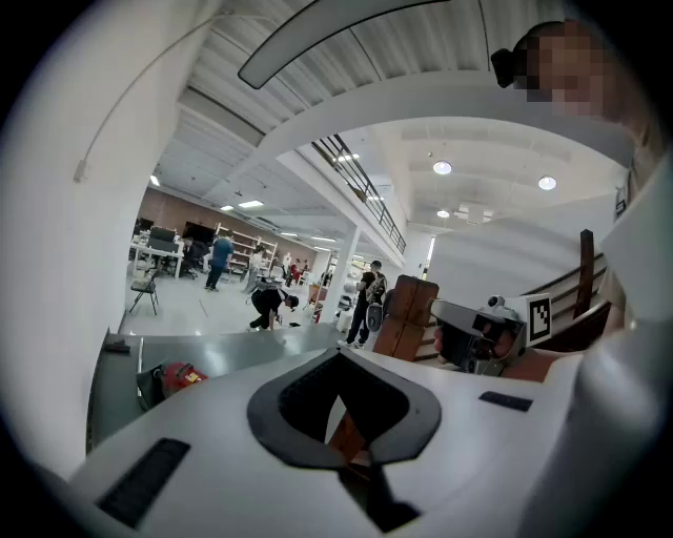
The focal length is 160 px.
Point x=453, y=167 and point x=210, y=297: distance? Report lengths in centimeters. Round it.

807 centimetres

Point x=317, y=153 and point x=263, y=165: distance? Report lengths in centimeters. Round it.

101 centimetres

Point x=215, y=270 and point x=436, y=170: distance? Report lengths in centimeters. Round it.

669 centimetres

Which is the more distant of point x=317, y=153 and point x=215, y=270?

point x=215, y=270

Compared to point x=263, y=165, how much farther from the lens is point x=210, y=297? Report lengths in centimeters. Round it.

95 centimetres

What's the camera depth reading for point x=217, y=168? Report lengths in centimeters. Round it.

250 centimetres

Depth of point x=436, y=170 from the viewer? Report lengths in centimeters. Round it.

364 centimetres

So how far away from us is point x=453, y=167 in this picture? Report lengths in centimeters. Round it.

401 centimetres

